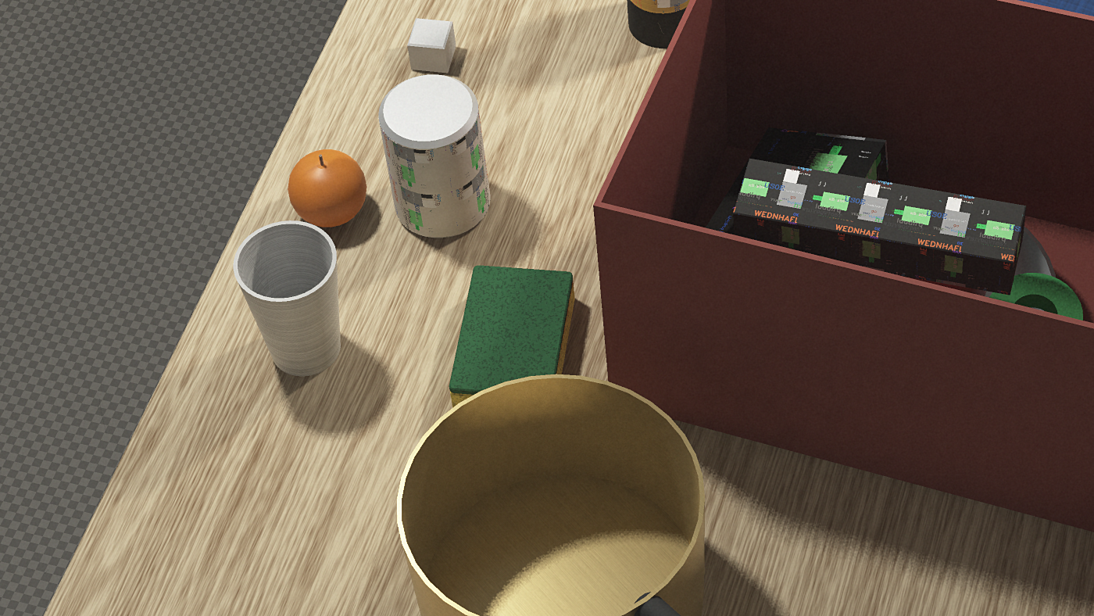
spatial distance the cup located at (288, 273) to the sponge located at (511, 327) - 0.17 metres
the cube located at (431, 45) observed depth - 2.02 metres
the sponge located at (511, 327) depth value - 1.84 metres
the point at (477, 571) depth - 1.74 metres
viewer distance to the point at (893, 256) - 1.73 metres
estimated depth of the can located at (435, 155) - 1.86 metres
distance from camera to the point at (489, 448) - 1.75 metres
